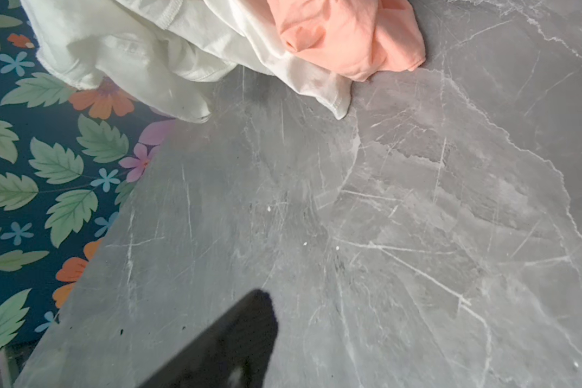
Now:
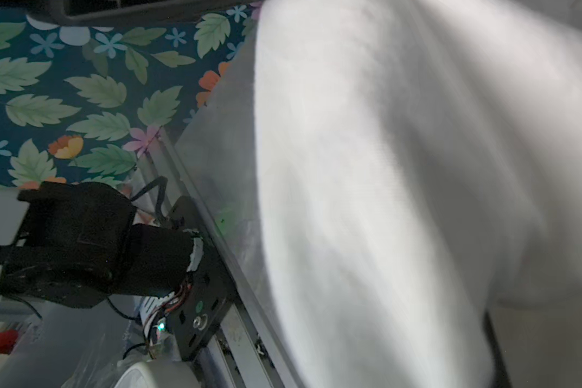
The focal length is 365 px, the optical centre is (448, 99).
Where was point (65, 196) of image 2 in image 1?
out of view
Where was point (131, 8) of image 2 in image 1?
moved
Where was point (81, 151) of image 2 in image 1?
out of view
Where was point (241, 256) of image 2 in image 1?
out of view
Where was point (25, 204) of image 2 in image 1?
out of view
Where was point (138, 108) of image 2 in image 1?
out of view
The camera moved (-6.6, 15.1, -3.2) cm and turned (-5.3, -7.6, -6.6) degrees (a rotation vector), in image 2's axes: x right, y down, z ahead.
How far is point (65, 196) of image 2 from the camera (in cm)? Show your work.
In image 1: out of view, so can't triangulate
Depth ≈ 31.6 cm
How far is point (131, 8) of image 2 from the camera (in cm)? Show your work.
In image 1: it moved, so can't triangulate
Depth ≈ 11.3 cm
